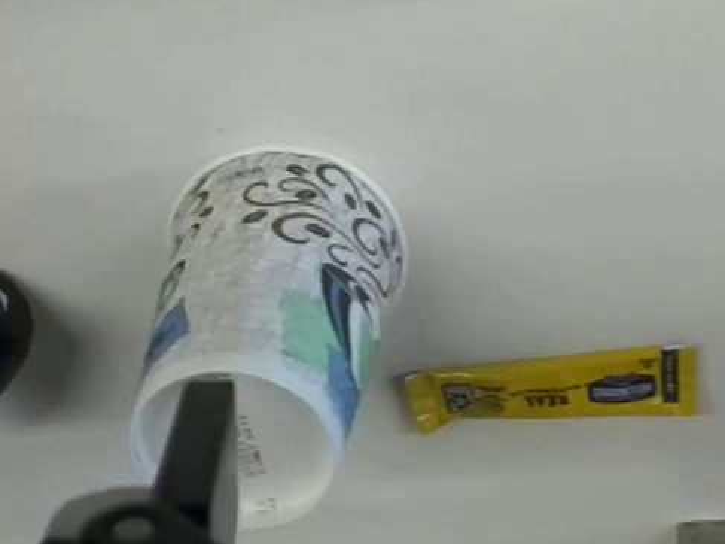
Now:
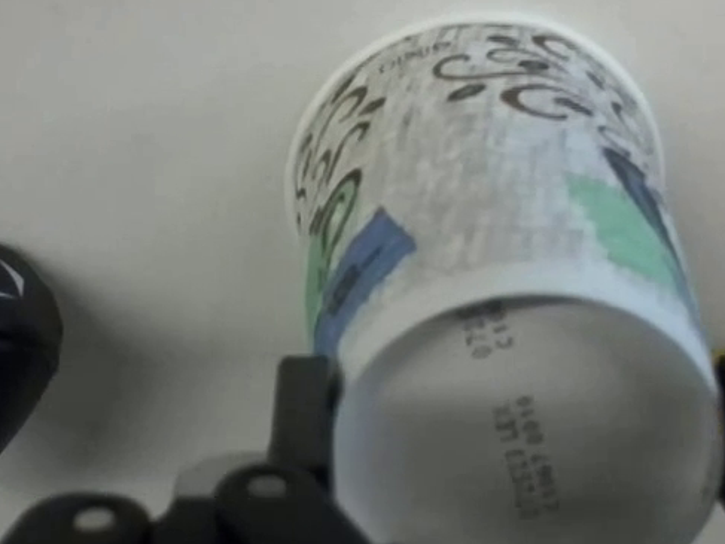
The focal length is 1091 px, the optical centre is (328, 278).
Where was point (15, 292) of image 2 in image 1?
[1, 309]
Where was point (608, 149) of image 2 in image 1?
[326, 265]
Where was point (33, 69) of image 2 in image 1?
[16, 165]
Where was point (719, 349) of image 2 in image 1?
[462, 363]
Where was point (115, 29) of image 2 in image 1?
[68, 145]
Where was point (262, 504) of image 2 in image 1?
on the gripper
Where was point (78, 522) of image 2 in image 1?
on the gripper
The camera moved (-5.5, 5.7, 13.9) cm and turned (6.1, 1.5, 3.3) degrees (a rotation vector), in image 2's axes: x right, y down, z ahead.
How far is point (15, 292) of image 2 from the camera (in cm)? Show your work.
Match in image 1: (1, 309)
Lens distortion: small
Without the rotation = (1, 309) rotated by (-6.1, -1.5, -3.3) degrees = (-28, 447)
Parallax in y = 447 - 292 = 155 px
Pixels from centre = 447 - 278 = 169 px
Depth = (focal length · move down - pixels from centre · move ahead) / parallax = (1091 · 5.7 - 169 · 13.9) / 155 = (6218.7 - 2349.1) / 155 = 3869.6 / 155 = 25.0 cm
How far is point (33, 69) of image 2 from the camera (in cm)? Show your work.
Match in image 1: (16, 165)
Lens distortion: small
Without the rotation = (16, 165) rotated by (-6.1, -1.5, -3.3) degrees = (-16, 300)
Parallax in y = 300 - 69 = 231 px
Pixels from centre = 300 - 278 = 22 px
Depth = (focal length · move down - pixels from centre · move ahead) / parallax = (1091 · 5.7 - 22 · 13.9) / 231 = (6218.7 - 305.8) / 231 = 5912.9 / 231 = 25.6 cm
